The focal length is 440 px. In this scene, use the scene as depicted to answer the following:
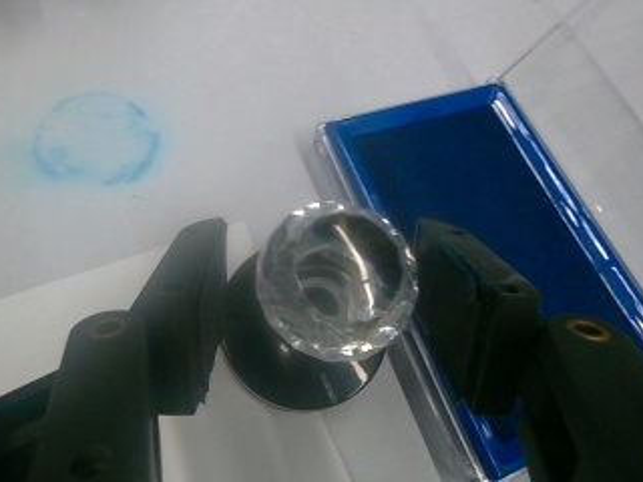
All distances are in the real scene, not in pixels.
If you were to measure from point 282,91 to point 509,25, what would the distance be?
0.432 feet

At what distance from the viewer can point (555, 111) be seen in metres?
0.217

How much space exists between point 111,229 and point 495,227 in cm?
14.2

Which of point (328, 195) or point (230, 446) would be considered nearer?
point (230, 446)

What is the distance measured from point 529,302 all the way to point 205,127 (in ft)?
0.476

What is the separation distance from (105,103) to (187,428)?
132mm

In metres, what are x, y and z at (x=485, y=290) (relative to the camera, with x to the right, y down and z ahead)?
(0.028, 0.008, 0.078)

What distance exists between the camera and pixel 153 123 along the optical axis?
0.175 meters

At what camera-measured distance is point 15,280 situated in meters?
0.142

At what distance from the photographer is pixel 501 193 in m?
0.174

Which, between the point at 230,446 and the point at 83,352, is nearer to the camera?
the point at 83,352

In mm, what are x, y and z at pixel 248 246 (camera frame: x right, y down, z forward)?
(-28, 2, 162)

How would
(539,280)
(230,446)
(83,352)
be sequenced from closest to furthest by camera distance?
1. (83,352)
2. (230,446)
3. (539,280)

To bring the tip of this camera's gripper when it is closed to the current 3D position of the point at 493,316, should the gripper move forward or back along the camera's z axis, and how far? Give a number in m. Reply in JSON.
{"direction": "back", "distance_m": 0.038}

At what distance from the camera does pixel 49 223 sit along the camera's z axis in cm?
15.1

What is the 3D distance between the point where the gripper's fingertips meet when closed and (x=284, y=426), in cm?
6.2

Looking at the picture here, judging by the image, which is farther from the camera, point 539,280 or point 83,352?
point 539,280

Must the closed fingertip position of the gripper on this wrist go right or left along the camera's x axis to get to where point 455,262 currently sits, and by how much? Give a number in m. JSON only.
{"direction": "right", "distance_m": 0.027}

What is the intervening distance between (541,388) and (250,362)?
8.5cm

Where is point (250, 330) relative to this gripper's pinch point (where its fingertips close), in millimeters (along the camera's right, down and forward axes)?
(-20, 20, 14)

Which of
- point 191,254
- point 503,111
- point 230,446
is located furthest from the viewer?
point 503,111

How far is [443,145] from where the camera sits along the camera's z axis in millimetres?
178

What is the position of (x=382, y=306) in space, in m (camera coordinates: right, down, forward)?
(0.011, 0.012, 0.079)

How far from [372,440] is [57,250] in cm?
12.7

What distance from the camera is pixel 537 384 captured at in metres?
0.071

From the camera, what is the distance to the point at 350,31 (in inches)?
8.42

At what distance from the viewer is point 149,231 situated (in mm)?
157
